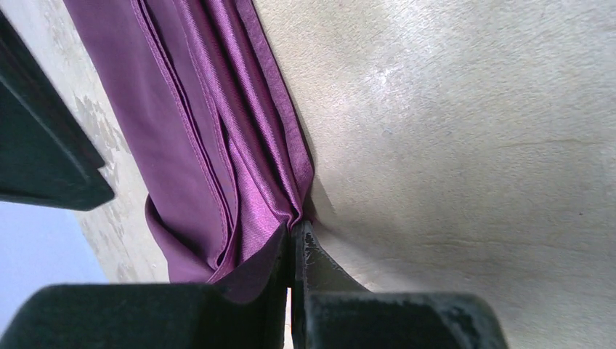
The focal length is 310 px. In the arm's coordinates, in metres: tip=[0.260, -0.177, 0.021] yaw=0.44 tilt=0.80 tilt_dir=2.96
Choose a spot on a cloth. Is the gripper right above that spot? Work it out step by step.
Cloth: pixel (180, 52)
Spot straight below the gripper: (311, 220)
Offset right in the picture ≈ -0.084 m
Offset up in the picture ≈ 0.077 m
Picture right, in the arm's axes = (cos(yaw), sin(yaw)) = (cos(0.44), sin(0.44)) = (0.905, 0.426)
Picture up, in the arm's axes = (-sin(yaw), cos(yaw)) = (-0.426, 0.905)
Move = offset right * picture right + offset up * picture up = -0.084 * (0.905, 0.426) + 0.077 * (-0.426, 0.905) = (-0.109, 0.034) m
Target = tip + move = (0.260, -0.177) + (-0.109, 0.034) = (0.151, -0.143) m
Distance to move = sqrt((-0.109)^2 + 0.034^2) = 0.114 m
Lined up (within 0.02 m)? 0.114 >= 0.02, so no
